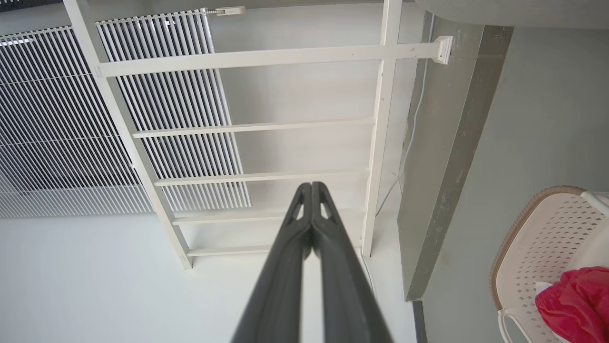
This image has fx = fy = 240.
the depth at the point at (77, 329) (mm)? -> 1057 mm
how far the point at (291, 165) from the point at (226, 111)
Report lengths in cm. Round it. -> 41 cm
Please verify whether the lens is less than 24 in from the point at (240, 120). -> No
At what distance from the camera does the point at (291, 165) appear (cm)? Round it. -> 115 cm
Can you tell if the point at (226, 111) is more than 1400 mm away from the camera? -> No
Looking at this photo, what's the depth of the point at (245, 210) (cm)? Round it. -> 113 cm
